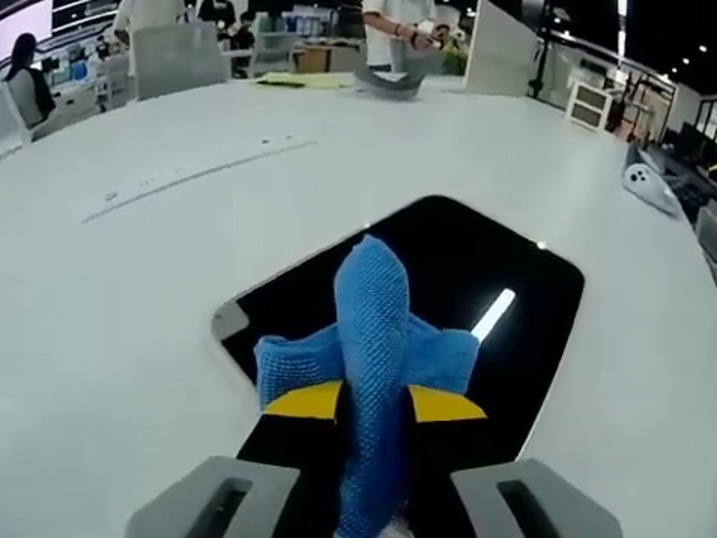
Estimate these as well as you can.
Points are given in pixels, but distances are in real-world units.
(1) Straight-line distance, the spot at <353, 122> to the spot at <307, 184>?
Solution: Taking depth into account, the spot at <353, 122> and the spot at <307, 184> are 0.231 meters apart.
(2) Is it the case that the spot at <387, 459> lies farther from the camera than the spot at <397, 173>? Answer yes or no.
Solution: no
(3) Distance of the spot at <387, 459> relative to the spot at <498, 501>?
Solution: Taking depth into account, the spot at <498, 501> and the spot at <387, 459> are 0.051 meters apart.
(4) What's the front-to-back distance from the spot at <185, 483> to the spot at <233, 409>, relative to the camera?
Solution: The front-to-back separation from the spot at <185, 483> back to the spot at <233, 409> is 0.075 meters.
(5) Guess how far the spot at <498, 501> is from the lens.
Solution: The distance from the camera to the spot at <498, 501> is 0.048 meters.
